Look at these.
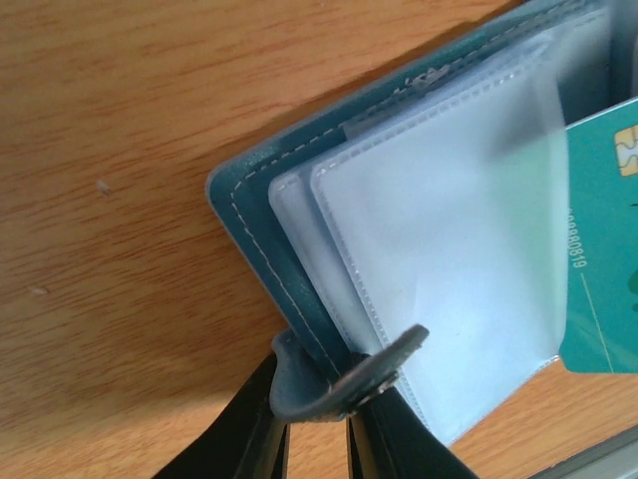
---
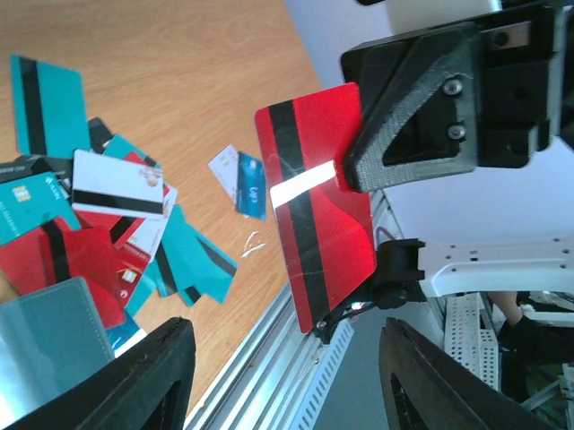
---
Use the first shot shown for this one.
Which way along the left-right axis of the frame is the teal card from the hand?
Right
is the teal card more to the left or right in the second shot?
Left
